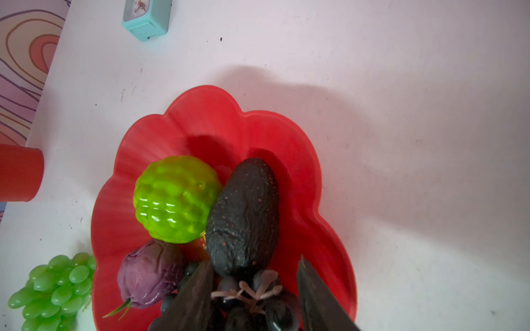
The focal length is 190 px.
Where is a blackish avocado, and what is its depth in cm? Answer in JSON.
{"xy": [243, 218], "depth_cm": 12.7}
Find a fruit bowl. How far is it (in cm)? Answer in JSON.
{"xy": [203, 128], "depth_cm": 19.3}
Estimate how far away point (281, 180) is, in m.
0.153
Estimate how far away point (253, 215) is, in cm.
12.8
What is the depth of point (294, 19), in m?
0.198
